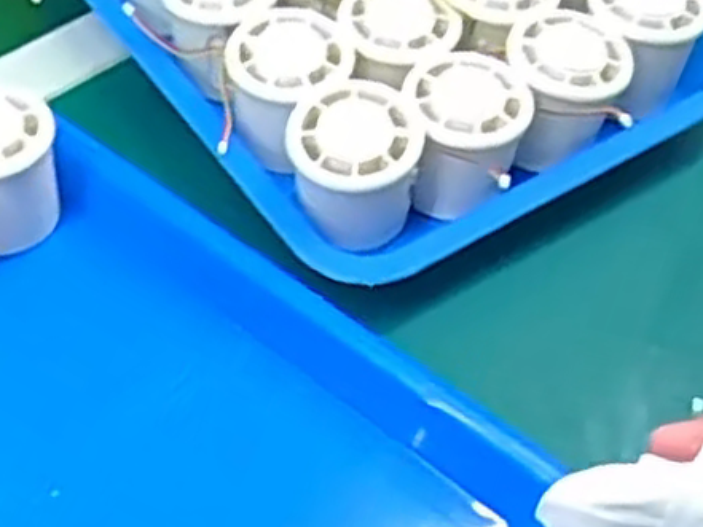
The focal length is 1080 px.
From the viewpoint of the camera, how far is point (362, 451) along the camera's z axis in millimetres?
445

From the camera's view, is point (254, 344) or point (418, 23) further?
point (418, 23)

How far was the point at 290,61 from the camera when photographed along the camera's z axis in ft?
1.58

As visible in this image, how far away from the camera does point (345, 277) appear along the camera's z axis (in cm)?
45.3

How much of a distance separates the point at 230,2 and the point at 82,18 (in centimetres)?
9.5

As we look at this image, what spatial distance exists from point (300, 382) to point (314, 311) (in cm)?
3.2

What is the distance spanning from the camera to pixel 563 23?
522 mm

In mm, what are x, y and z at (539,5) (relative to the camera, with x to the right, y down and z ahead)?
(90, -124, 531)

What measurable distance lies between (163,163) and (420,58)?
129mm

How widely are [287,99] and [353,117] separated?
0.04 metres

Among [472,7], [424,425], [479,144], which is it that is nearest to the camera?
[424,425]

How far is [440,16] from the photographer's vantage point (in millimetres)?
514

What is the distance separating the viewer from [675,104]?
20.93 inches

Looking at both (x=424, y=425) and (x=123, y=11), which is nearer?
(x=424, y=425)

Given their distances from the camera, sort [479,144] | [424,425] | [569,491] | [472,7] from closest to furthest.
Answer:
[569,491] < [424,425] < [479,144] < [472,7]

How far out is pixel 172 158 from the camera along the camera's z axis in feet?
1.66

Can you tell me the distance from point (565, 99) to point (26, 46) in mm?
279

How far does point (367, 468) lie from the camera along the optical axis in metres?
0.45

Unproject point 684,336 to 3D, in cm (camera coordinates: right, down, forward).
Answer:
(14.6, 3.2, 48.3)

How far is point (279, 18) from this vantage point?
496 mm

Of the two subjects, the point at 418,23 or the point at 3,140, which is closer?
the point at 3,140

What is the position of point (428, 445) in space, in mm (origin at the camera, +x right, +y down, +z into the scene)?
(30, 73, 431)
